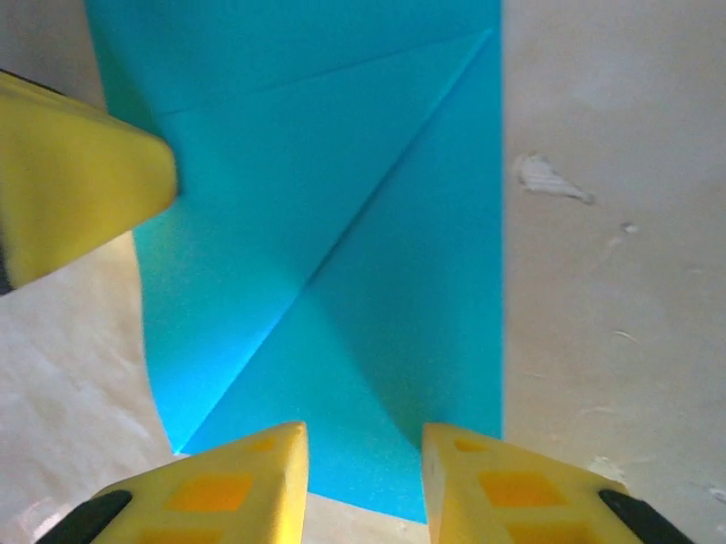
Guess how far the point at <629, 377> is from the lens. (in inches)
2.9
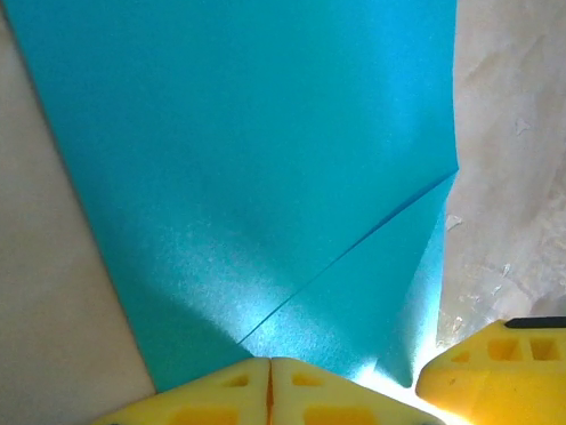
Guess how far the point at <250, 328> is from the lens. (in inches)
3.4
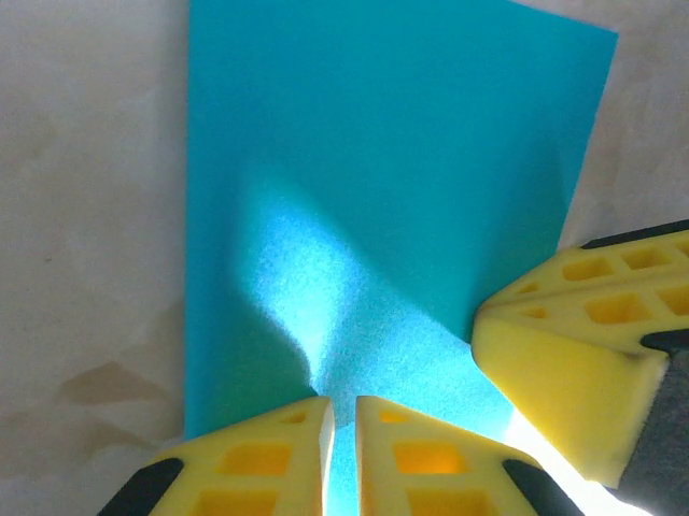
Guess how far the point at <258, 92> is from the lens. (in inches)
2.5
